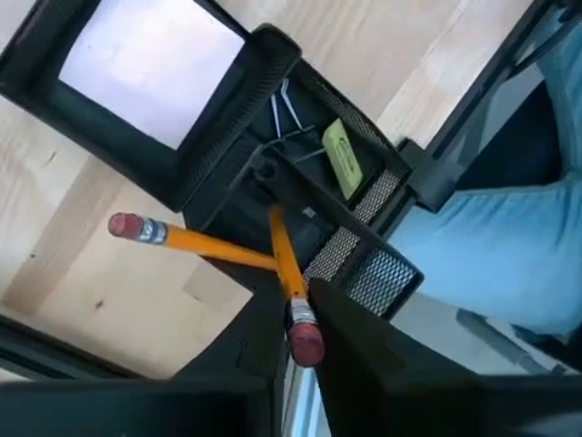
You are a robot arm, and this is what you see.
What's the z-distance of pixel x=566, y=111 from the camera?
0.691 metres.

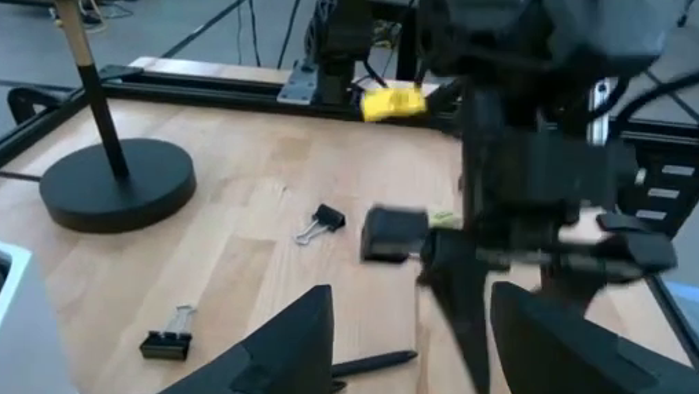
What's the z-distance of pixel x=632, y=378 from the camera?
0.058 metres.

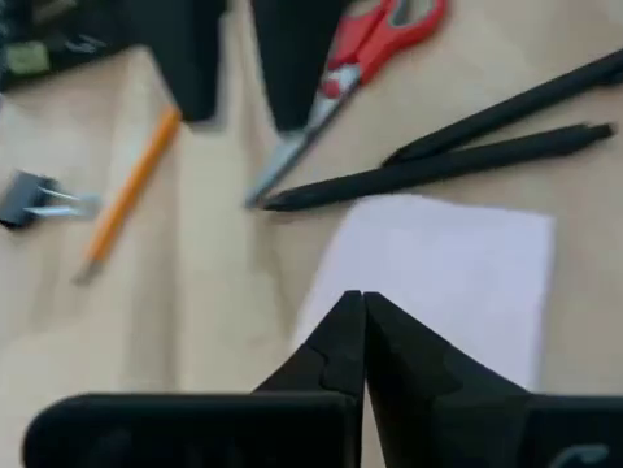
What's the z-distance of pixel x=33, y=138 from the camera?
0.303 metres.

